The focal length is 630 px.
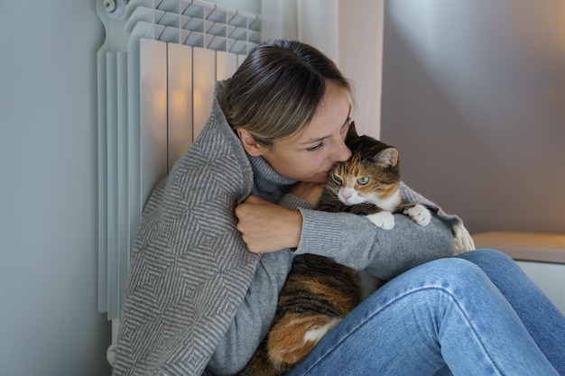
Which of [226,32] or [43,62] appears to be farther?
[226,32]

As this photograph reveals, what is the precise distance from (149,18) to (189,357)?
0.68 meters

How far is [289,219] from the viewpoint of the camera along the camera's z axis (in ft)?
3.81

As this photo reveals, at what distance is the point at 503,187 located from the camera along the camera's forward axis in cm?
243

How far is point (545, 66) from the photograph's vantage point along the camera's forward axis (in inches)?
91.5

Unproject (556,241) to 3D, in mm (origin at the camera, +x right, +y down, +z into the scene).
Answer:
(905, 176, 2070)

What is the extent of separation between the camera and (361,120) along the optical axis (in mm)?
1825

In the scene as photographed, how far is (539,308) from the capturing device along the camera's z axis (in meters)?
1.20

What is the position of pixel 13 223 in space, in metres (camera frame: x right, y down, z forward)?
(-0.51, 0.07, 1.20)

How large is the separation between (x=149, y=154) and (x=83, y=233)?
229mm

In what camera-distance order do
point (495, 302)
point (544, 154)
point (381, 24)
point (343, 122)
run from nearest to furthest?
point (495, 302), point (343, 122), point (381, 24), point (544, 154)

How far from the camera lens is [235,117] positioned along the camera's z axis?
1.20m

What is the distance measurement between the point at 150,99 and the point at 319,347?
0.59 meters

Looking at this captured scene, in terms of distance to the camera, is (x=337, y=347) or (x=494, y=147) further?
(x=494, y=147)

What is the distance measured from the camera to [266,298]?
1.16 metres

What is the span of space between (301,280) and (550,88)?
5.18 feet

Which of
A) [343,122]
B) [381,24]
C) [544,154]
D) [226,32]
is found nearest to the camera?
[343,122]

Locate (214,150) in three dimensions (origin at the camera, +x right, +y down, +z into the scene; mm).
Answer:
(-131, -73, 1203)

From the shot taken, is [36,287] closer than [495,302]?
No

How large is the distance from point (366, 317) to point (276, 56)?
0.50 metres

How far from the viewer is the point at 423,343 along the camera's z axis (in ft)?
3.48

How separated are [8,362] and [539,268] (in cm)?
143

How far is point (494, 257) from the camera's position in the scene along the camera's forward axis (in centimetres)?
128
